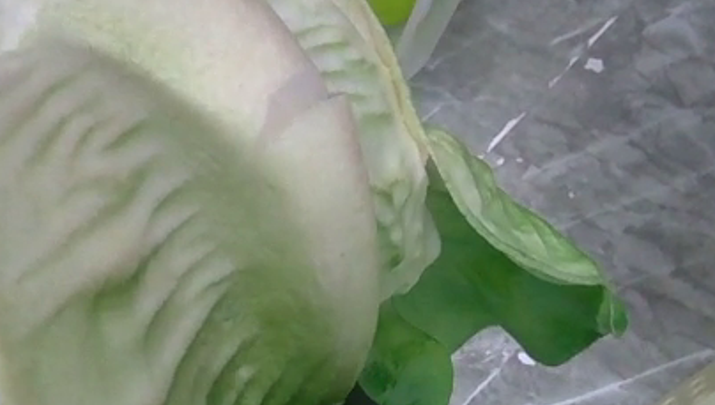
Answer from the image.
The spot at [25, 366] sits 6.5 centimetres from the camera.
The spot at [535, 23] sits 38.1 centimetres from the camera.
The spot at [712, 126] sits 35.8 centimetres from the camera.
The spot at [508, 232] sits 14.1 centimetres from the camera.
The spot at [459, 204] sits 13.5 centimetres from the camera.
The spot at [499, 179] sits 38.6 centimetres from the camera.
